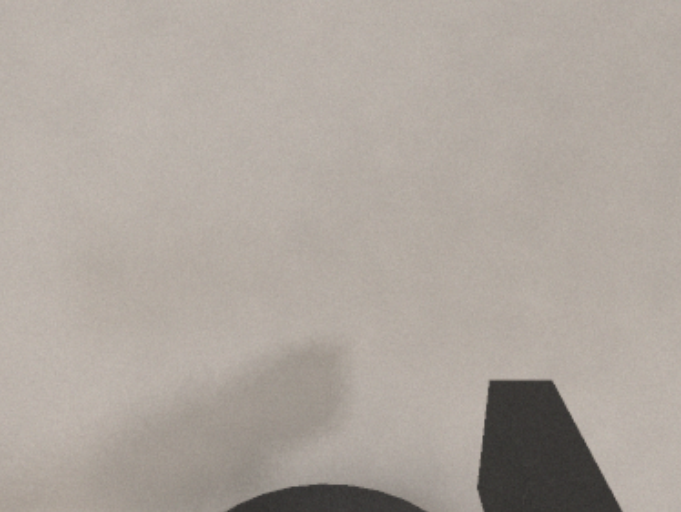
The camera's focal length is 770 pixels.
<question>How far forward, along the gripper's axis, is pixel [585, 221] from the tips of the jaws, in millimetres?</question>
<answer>51 millimetres or so.</answer>
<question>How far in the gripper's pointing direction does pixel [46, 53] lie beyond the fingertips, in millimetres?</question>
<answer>About 51 millimetres along the axis.</answer>
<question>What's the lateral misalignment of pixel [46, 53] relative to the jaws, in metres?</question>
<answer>Roughly 0.040 metres to the left for pixel [46, 53].</answer>
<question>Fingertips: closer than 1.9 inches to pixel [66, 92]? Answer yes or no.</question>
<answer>No.</answer>
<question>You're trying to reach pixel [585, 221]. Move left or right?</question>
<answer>right</answer>
